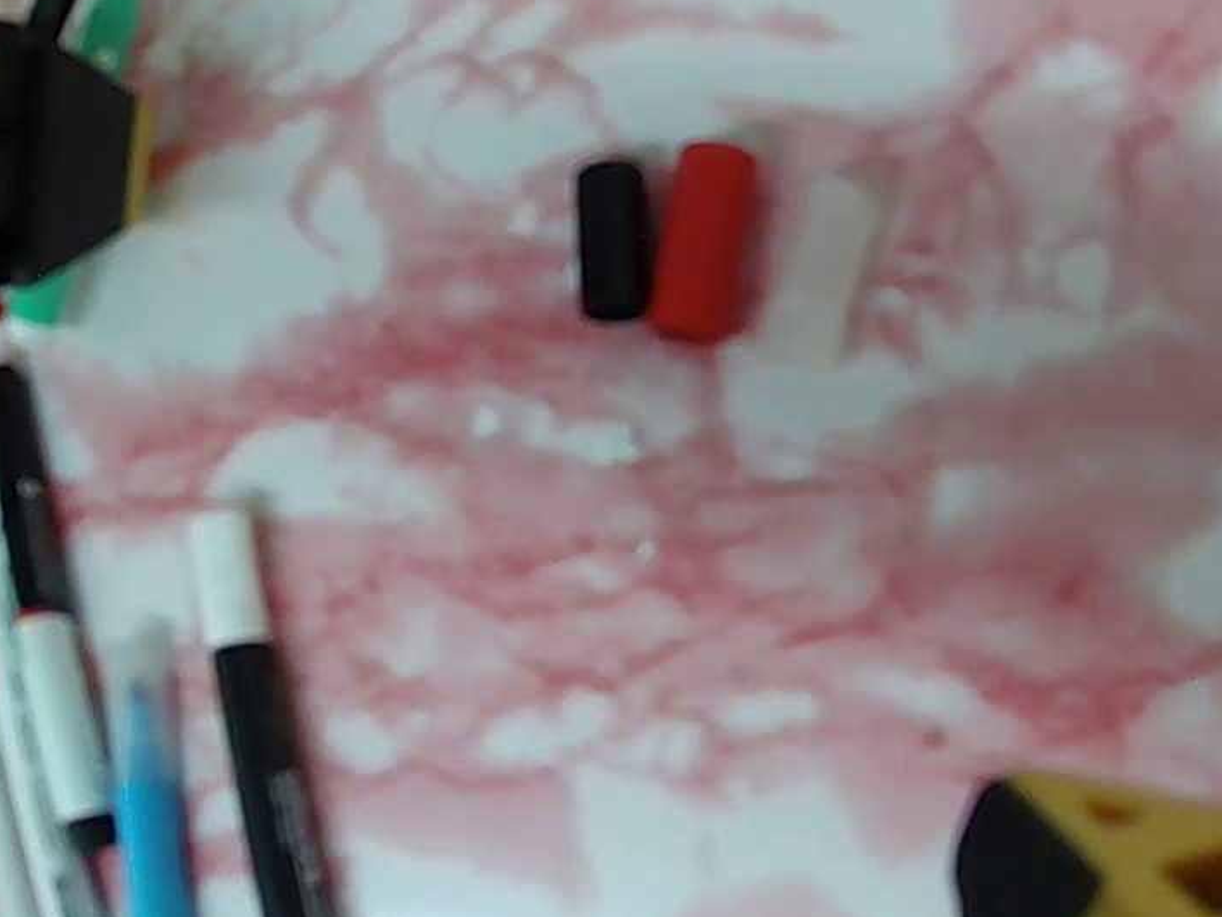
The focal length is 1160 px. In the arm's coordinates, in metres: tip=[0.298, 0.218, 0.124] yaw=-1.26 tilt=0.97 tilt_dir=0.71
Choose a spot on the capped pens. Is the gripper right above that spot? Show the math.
Capped pens: pixel (164, 840)
Going straight down, the gripper lands at: (819, 798)
Offset right in the picture: about -0.153 m
Offset up in the picture: about -0.012 m
Picture right, in the arm's axes = (cos(yaw), sin(yaw)) = (cos(-1.26), sin(-1.26)) = (0.306, -0.952)
Picture up, in the arm's axes = (-sin(yaw), cos(yaw)) = (0.952, 0.306)
Move = offset right * picture right + offset up * picture up = -0.153 * (0.306, -0.952) + (-0.012) * (0.952, 0.306) = (-0.058, 0.142) m
New position = tip + move = (0.298, 0.218) + (-0.058, 0.142) = (0.240, 0.360) m
Length of the move = sqrt((-0.058)^2 + 0.142^2) = 0.153 m
Lined up (within 0.02 m)? 0.153 >= 0.02, so no
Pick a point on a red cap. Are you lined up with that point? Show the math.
Red cap: pixel (705, 240)
Going straight down, the gripper lands at: (819, 798)
Offset right in the picture: about -0.008 m
Offset up in the picture: about 0.105 m
Picture right, in the arm's axes = (cos(yaw), sin(yaw)) = (cos(-1.26), sin(-1.26)) = (0.306, -0.952)
Picture up, in the arm's axes = (-sin(yaw), cos(yaw)) = (0.952, 0.306)
Move = offset right * picture right + offset up * picture up = -0.008 * (0.306, -0.952) + 0.105 * (0.952, 0.306) = (0.098, 0.040) m
New position = tip + move = (0.298, 0.218) + (0.098, 0.040) = (0.396, 0.258) m
Length of the move = sqrt(0.098^2 + 0.040^2) = 0.106 m
Lined up (within 0.02 m)? 0.106 >= 0.02, so no
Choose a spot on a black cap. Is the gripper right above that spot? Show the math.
Black cap: pixel (611, 240)
Going straight down, the gripper lands at: (819, 798)
Offset right in the picture: about -0.029 m
Offset up in the picture: about 0.110 m
Picture right, in the arm's axes = (cos(yaw), sin(yaw)) = (cos(-1.26), sin(-1.26)) = (0.306, -0.952)
Picture up, in the arm's axes = (-sin(yaw), cos(yaw)) = (0.952, 0.306)
Move = offset right * picture right + offset up * picture up = -0.029 * (0.306, -0.952) + 0.110 * (0.952, 0.306) = (0.096, 0.061) m
New position = tip + move = (0.298, 0.218) + (0.096, 0.061) = (0.394, 0.279) m
Length of the move = sqrt(0.096^2 + 0.061^2) = 0.114 m
Lined up (within 0.02 m)? 0.114 >= 0.02, so no
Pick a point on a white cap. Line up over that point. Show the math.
White cap: pixel (837, 252)
Going straight down, the gripper lands at: (819, 798)
Offset right in the picture: about 0.014 m
Offset up in the picture: about 0.103 m
Picture right, in the arm's axes = (cos(yaw), sin(yaw)) = (cos(-1.26), sin(-1.26)) = (0.306, -0.952)
Picture up, in the arm's axes = (-sin(yaw), cos(yaw)) = (0.952, 0.306)
Move = offset right * picture right + offset up * picture up = 0.014 * (0.306, -0.952) + 0.103 * (0.952, 0.306) = (0.102, 0.018) m
New position = tip + move = (0.298, 0.218) + (0.102, 0.018) = (0.400, 0.236) m
Length of the move = sqrt(0.102^2 + 0.018^2) = 0.104 m
Lined up before the move (within 0.02 m)? 0.104 >= 0.02, so no
